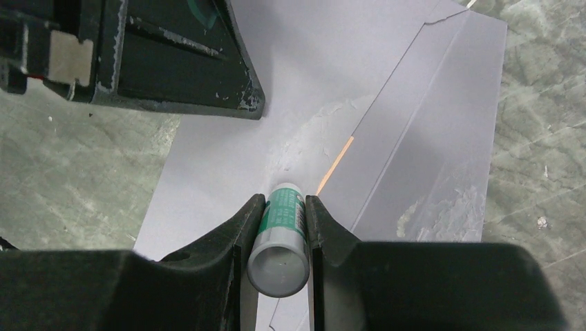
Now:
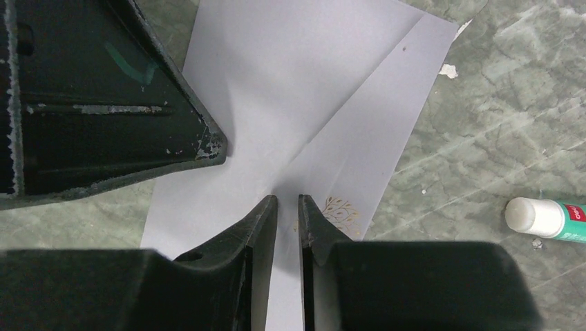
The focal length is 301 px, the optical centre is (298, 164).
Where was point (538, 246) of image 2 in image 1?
[543, 225]
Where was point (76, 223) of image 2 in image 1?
[101, 168]
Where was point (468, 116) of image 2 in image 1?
[475, 87]
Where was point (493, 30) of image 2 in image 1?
[500, 6]
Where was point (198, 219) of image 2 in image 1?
[213, 171]
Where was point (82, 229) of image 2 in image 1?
[106, 173]
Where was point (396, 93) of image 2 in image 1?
[406, 60]
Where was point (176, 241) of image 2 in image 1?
[191, 192]
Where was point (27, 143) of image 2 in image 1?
moved
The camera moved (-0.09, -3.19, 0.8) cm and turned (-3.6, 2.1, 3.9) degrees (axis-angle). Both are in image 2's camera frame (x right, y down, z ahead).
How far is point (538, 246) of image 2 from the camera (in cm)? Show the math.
Match in image 1: (543, 225)
Lens distortion: small
Without the rotation = (543, 225) rotated by (3.6, -2.1, -3.9) degrees = (526, 188)
Shift in y = 188 - 246 = -58 px
Pixels from centre = 188 - 164 = 24 px
Depth = (focal length * move down - pixels from centre * move ahead) / shift = (301 * (-3.19) - 24 * 0.8) / (-58) = (-960.19 - 19.2) / (-58) = -979.39 / (-58) = 16.9 cm
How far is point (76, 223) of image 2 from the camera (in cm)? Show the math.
Match in image 1: (101, 168)
Lens distortion: small
Without the rotation = (101, 168) rotated by (3.6, -2.1, -3.9) degrees = (85, 163)
Shift in y = 163 - 223 = -60 px
Pixels from centre = 163 - 164 = -1 px
Depth = (focal length * move down - pixels from centre * move ahead) / shift = (301 * (-3.19) - (-1) * 0.8) / (-60) = (-960.19 - (-0.8)) / (-60) = -959.39 / (-60) = 16.0 cm
